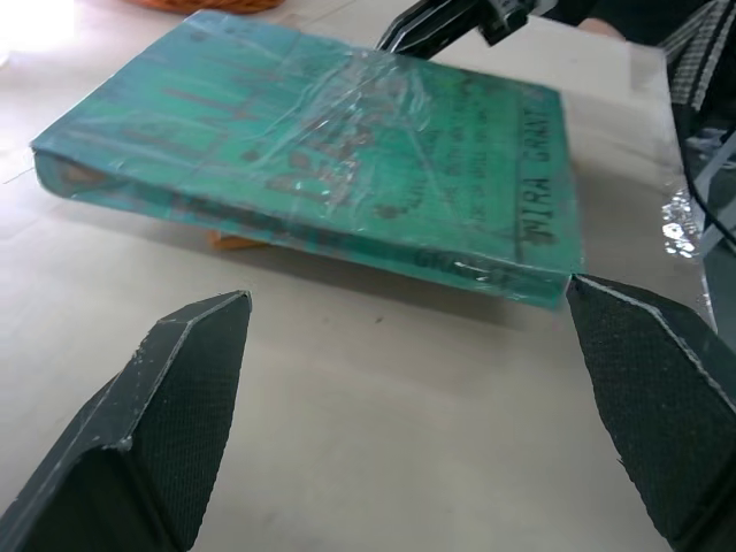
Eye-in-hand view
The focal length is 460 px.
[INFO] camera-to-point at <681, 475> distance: 7 cm
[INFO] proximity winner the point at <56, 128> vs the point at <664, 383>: the point at <664, 383>
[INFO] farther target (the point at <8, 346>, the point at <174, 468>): the point at <8, 346>
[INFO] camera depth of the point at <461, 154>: 22 cm
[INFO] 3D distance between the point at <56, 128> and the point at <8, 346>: 9 cm
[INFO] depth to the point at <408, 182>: 20 cm
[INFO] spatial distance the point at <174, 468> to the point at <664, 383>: 7 cm
